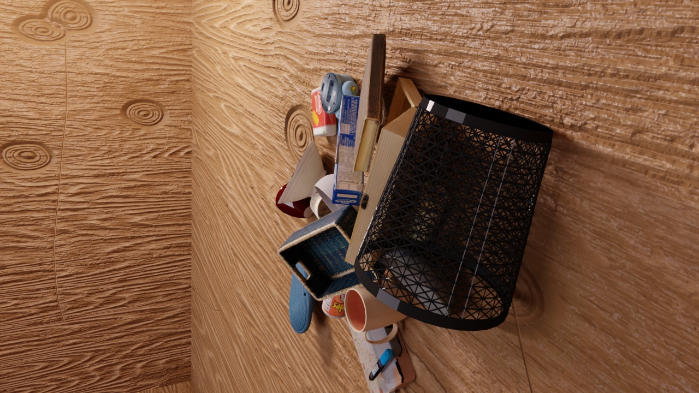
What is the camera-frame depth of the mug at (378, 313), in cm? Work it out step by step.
Opposite edges: (345, 295), (397, 331)
Real size across the view ≈ 11.9 cm
Size in the image = √((397 - 345)² + (331 - 295)²) = 63 px
Focal length ≈ 500 px
Distance from the camera = focal length × real size / size in the image = 500 × 11.9 / 63 = 94.4 cm
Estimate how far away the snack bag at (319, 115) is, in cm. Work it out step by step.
Opposite edges: (319, 87), (320, 136)
Real size across the view ≈ 11.6 cm
Size in the image = √((320 - 319)² + (136 - 87)²) = 49 px
Distance from the camera = focal length × real size / size in the image = 500 × 11.6 / 49 = 118.4 cm
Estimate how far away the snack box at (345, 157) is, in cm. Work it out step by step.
Opposite edges: (354, 96), (346, 204)
Real size across the view ≈ 21.1 cm
Size in the image = √((354 - 346)² + (204 - 96)²) = 108 px
Distance from the camera = focal length × real size / size in the image = 500 × 21.1 / 108 = 97.7 cm
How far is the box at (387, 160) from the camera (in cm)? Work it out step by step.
Opposite edges: (412, 81), (350, 263)
Real size across the view ≈ 32.6 cm
Size in the image = √((412 - 350)² + (263 - 81)²) = 192 px
Distance from the camera = focal length × real size / size in the image = 500 × 32.6 / 192 = 84.9 cm
